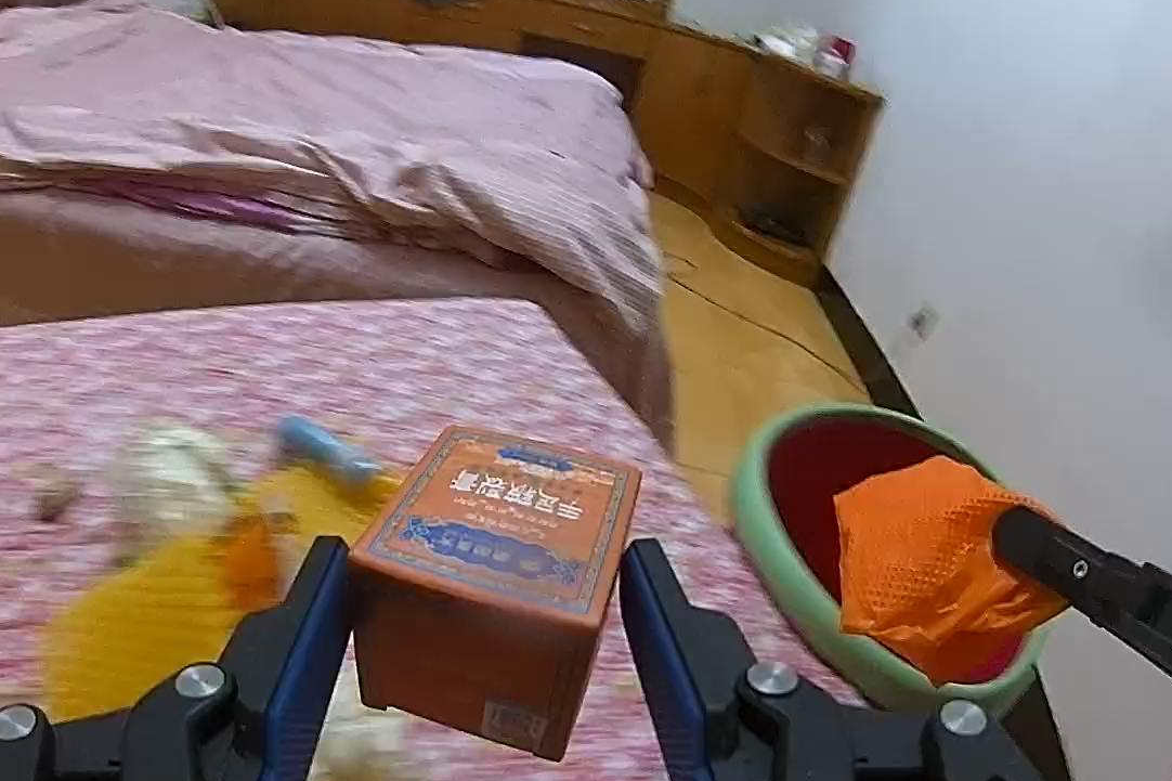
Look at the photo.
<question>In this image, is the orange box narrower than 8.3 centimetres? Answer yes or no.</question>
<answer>Yes</answer>
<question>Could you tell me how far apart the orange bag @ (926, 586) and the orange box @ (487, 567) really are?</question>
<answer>Roughly 15.9 centimetres</answer>
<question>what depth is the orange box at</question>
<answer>Roughly 10.8 centimetres</answer>
